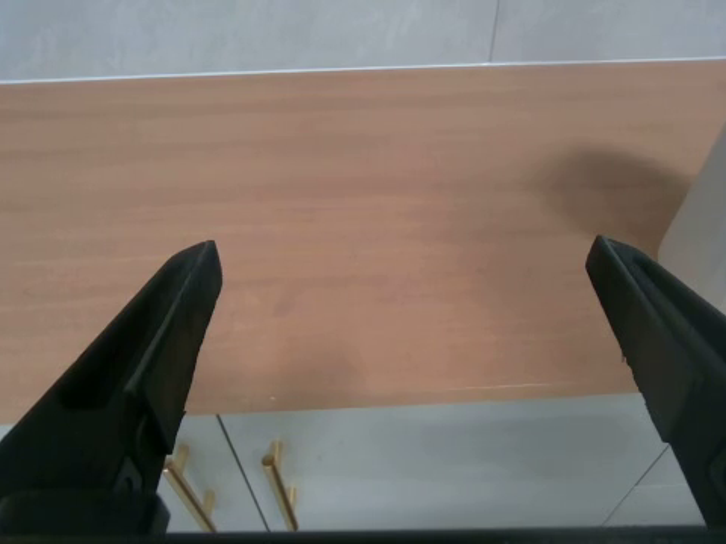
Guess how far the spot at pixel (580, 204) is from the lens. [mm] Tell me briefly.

The spot at pixel (580, 204) sits about 467 mm away.

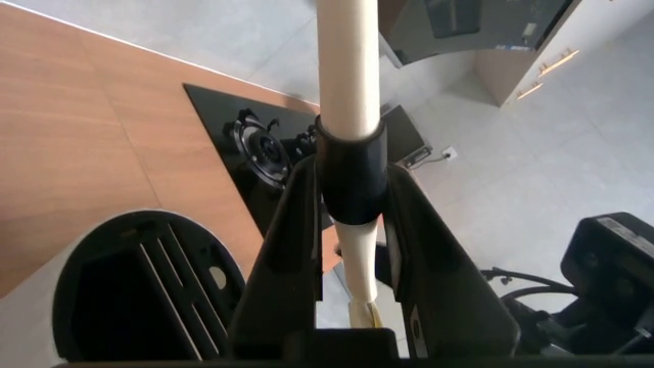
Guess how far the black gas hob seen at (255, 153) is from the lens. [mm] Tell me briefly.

The black gas hob seen at (255, 153) sits about 725 mm away.

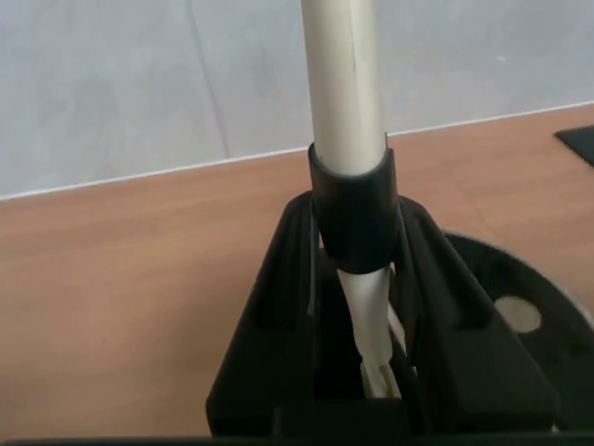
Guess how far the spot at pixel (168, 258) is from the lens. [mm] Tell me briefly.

The spot at pixel (168, 258) sits about 462 mm away.

